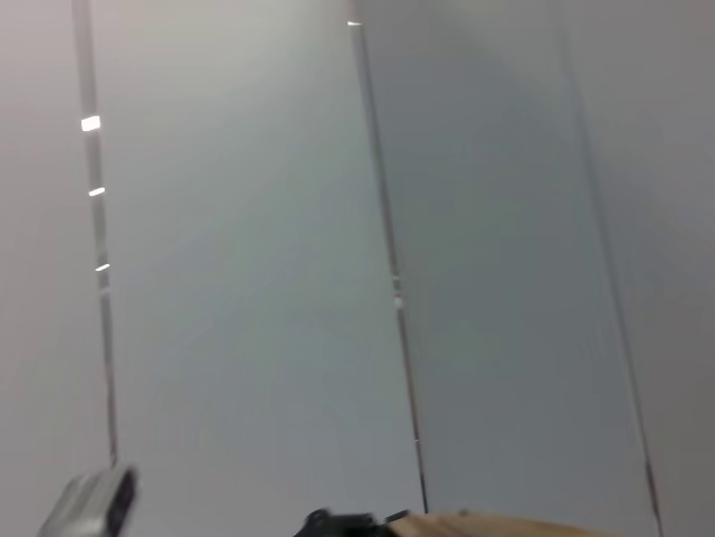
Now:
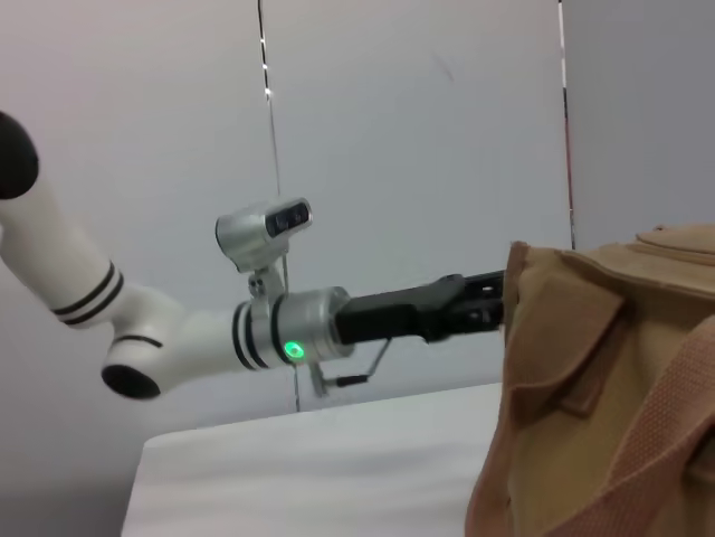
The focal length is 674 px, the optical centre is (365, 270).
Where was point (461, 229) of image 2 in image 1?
[312, 466]
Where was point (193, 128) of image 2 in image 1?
[25, 370]
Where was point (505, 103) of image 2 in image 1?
[352, 339]
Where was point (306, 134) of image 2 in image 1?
[151, 373]
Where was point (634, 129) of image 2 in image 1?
[467, 368]
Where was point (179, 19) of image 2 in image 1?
[21, 262]
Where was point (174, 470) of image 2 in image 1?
out of view
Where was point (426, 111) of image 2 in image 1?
[276, 347]
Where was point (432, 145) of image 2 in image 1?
[282, 381]
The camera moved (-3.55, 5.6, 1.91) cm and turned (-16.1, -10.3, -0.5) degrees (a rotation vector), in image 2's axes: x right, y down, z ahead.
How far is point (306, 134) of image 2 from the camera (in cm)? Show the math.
Match in image 1: (151, 373)
Lens distortion: small
Corrected for the turn = (151, 373) rotated by (16.1, 10.3, 0.5) degrees = (280, 180)
Shift in y = 180 - 134 = 46 px
Pixels from centre = 180 - 270 = -90 px
Depth = (focal length × move down - pixels from centre × move ahead) / shift = (674 × 5.6 - (-90) × 1.91) / 46 = (3774.4 - (-171.9)) / 46 = 3946.3 / 46 = 85.8 cm
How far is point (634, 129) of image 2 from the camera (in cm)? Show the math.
Match in image 1: (467, 368)
Lens distortion: small
Corrected for the turn = (467, 368) rotated by (16.1, 10.3, 0.5) degrees = (596, 178)
Shift in y = 178 - 129 = 49 px
Pixels from centre = 178 - 270 = -92 px
Depth = (focal length × move down - pixels from centre × move ahead) / shift = (674 × 5.6 - (-92) × 1.91) / 49 = (3774.4 - (-175.72)) / 49 = 3950.12 / 49 = 80.6 cm
